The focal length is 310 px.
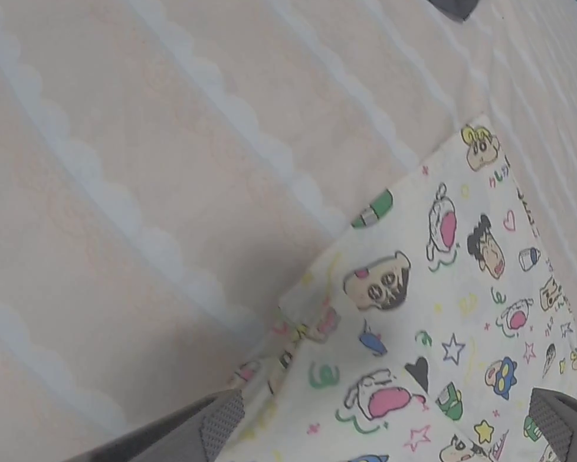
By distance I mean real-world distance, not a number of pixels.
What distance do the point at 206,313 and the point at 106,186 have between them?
0.254 feet

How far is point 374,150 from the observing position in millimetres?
196

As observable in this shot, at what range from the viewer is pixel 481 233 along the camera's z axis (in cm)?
22.6

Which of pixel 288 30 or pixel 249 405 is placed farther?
pixel 288 30

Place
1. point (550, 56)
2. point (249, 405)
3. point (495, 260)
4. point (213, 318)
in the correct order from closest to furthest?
point (249, 405)
point (213, 318)
point (495, 260)
point (550, 56)

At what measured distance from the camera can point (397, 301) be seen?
0.616ft

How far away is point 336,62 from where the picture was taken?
19.5 cm

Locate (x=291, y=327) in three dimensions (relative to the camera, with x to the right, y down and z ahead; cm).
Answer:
(0.0, 5.2, 16.4)

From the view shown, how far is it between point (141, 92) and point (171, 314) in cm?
11.1

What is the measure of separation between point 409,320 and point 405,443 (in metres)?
0.090

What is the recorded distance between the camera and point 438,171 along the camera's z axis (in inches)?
8.22

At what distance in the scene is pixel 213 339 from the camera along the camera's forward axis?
6.00 inches

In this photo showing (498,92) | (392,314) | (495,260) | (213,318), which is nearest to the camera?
(213,318)

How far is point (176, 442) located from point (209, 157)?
0.131m

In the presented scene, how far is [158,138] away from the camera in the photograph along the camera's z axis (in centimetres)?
15.5

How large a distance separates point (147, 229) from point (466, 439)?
0.262 metres

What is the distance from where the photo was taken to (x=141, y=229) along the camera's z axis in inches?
5.82

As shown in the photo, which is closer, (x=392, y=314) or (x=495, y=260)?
(x=392, y=314)

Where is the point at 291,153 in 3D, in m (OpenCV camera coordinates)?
(0.001, -0.044, 0.177)

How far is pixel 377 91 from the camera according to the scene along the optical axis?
0.203 m

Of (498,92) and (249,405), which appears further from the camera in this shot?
(498,92)

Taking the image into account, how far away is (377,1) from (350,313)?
0.809ft

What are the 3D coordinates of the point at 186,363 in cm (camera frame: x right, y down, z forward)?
(-5.3, 6.3, 14.6)
